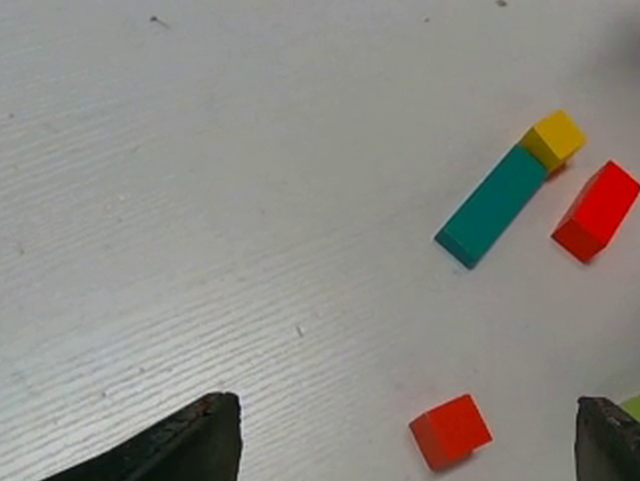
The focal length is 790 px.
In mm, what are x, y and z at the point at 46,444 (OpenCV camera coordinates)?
(-111, 84, 330)

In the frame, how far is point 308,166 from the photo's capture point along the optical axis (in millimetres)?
411

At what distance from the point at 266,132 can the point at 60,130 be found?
0.096 meters

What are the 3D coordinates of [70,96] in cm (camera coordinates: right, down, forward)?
(-11.6, -6.6, 39.8)

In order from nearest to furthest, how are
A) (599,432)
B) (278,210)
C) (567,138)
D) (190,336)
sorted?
(599,432)
(190,336)
(278,210)
(567,138)

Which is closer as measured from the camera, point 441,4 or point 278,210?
point 278,210

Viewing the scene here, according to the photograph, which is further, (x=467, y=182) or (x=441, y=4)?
(x=441, y=4)

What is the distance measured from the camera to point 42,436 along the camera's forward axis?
33.1cm

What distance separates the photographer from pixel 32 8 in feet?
1.355

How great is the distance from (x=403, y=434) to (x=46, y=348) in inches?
6.34

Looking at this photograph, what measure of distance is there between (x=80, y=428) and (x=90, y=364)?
0.091 ft

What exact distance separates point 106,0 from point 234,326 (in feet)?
0.592

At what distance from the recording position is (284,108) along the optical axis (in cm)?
42.2

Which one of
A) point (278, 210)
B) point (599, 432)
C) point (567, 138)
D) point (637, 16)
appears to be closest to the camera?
point (599, 432)

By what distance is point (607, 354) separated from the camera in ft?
1.322

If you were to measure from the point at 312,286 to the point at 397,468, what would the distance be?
9.6 centimetres

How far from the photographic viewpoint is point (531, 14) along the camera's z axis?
1.608 ft

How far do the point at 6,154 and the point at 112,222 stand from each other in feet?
0.179

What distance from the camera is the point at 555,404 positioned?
1.262ft

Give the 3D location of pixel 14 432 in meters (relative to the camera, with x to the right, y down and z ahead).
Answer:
(-0.123, 0.078, 0.330)

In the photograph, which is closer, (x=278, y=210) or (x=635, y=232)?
(x=278, y=210)

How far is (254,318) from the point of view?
371 mm

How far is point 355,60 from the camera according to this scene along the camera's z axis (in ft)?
1.460
